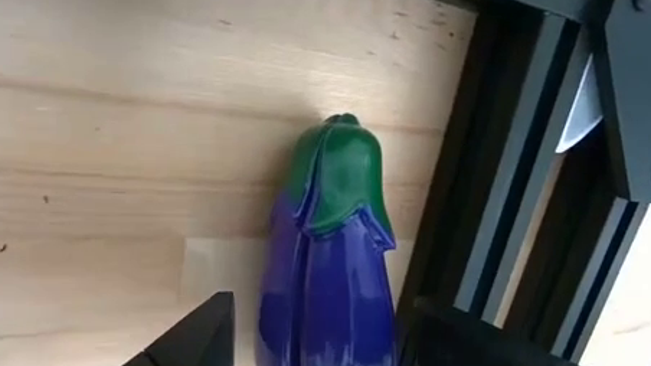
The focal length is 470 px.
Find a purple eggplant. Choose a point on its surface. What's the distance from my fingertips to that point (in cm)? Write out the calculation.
Where the fingertips would meet: at (320, 316), depth ≈ 10.9 cm
Purple eggplant: at (330, 311), depth ≈ 10.4 cm
Forward = object depth − fingertip depth = 10.4 − 10.9 = -0.5 cm
Right of the fingertips ≈ 0.2 cm
Down from the fingertips ≈ -0.2 cm
Distance = √(forward² + right² + down²) = √((-0.5)² + 0.2² + (-0.2)²) = 0.6 cm
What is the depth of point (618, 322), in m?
0.22
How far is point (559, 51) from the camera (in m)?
0.13
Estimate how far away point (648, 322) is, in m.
0.23
